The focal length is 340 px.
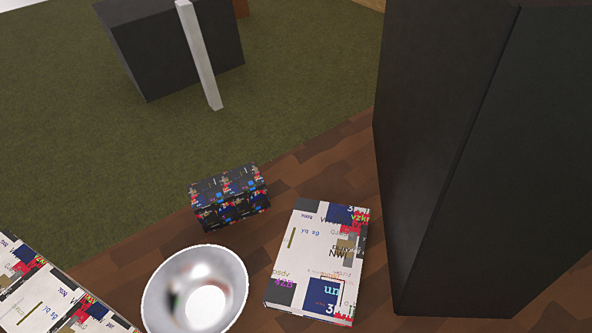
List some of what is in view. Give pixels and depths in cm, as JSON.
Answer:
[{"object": "box", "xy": [229, 197], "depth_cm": 58.6}, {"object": "bowl", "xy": [194, 297], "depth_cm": 54.5}, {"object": "book", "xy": [320, 262], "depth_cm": 54.1}]

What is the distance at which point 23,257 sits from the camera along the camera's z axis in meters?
0.359

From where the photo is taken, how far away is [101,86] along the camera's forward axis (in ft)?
8.197

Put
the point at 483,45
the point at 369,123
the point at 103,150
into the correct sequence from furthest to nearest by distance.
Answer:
the point at 103,150 → the point at 369,123 → the point at 483,45

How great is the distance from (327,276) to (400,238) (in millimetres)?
139

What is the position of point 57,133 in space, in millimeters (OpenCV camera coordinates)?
(-1479, -204, 2169)

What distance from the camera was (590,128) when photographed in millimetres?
222

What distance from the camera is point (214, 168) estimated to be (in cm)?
185.6

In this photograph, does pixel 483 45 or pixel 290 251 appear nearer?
pixel 483 45

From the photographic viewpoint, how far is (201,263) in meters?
0.562

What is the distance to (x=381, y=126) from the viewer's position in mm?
638

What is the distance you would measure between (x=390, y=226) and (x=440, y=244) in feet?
0.646

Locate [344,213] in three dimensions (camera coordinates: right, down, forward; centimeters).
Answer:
(8.8, 8.4, 60.1)

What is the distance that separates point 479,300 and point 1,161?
252.1 centimetres

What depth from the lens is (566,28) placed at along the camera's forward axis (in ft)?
0.579

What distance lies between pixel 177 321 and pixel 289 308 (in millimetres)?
172

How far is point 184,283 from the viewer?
21.80 inches

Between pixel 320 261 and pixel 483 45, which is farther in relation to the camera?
pixel 320 261
